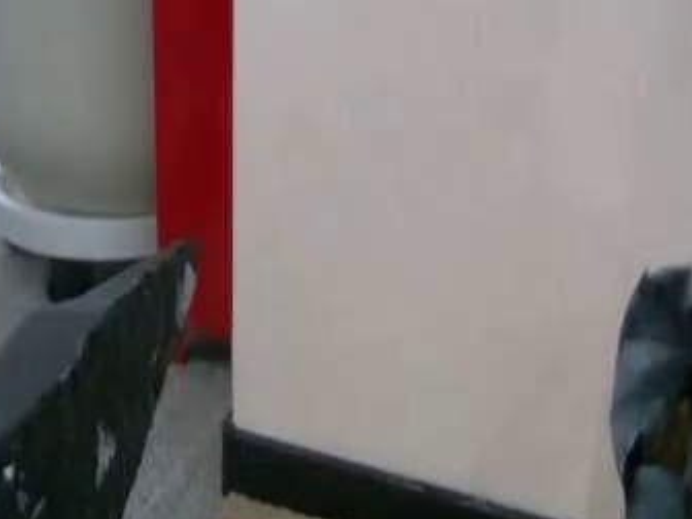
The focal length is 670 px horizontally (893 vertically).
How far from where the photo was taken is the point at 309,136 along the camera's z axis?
57.2cm

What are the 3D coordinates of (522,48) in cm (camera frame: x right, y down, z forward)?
(13.3, -11.9, 49.5)

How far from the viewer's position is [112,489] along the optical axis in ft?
0.32

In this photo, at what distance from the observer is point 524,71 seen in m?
0.50

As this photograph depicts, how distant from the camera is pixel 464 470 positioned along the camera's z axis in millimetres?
600

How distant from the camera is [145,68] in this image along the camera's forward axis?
0.88 meters

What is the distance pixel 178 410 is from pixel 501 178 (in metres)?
0.46

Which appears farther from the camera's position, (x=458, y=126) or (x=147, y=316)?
(x=458, y=126)

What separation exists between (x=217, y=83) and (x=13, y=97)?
31.8cm

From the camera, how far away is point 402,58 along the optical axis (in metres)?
0.53

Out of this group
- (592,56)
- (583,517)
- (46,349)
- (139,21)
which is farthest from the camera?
(139,21)

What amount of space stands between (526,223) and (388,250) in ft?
0.39

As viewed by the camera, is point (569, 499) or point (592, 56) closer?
point (592, 56)

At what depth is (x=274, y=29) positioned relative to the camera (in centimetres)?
55.7

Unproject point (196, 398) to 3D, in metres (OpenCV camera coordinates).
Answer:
(-0.178, 0.126, 0.822)

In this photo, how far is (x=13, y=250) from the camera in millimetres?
1119

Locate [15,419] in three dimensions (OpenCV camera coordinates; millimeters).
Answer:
(-38, 14, 80)

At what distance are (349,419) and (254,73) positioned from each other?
0.816ft

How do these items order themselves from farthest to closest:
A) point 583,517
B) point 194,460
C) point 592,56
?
point 194,460
point 583,517
point 592,56

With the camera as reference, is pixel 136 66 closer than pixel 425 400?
No

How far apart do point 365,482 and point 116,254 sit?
489 mm

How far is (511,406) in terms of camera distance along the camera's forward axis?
57.0cm
